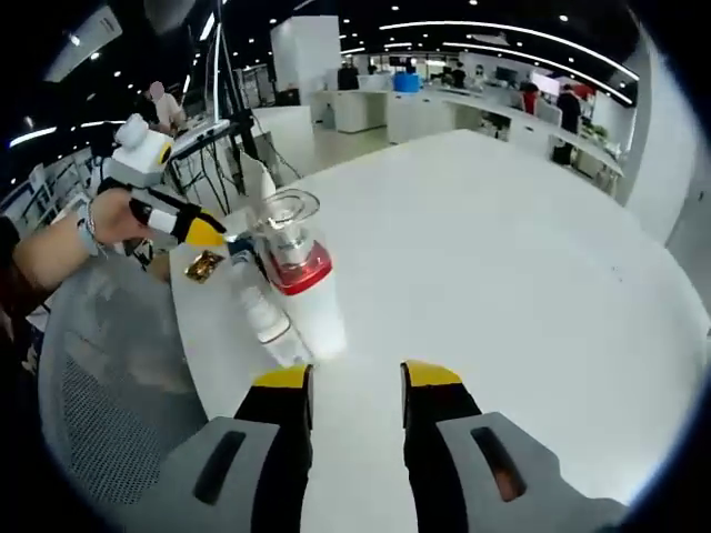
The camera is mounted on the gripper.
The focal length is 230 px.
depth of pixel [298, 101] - 332cm.
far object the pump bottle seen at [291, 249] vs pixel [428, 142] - Pixel [428, 142].
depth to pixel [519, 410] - 16cm.
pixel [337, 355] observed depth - 23cm.
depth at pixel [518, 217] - 37cm.
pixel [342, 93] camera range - 286cm.
